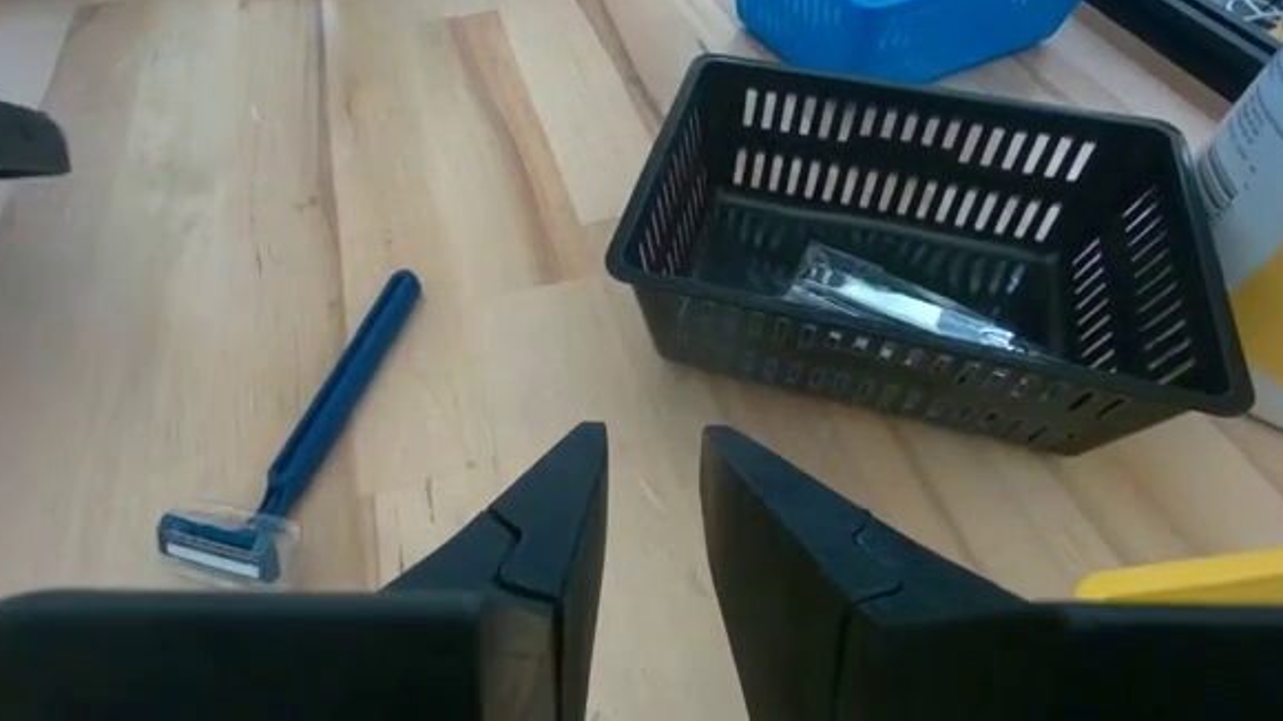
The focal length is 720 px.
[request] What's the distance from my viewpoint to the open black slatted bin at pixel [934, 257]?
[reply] Somewhere near 10.3 in.
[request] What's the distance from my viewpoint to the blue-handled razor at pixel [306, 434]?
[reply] Somewhere near 8.7 in.
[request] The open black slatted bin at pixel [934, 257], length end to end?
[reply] Somewhere around 6.1 in.
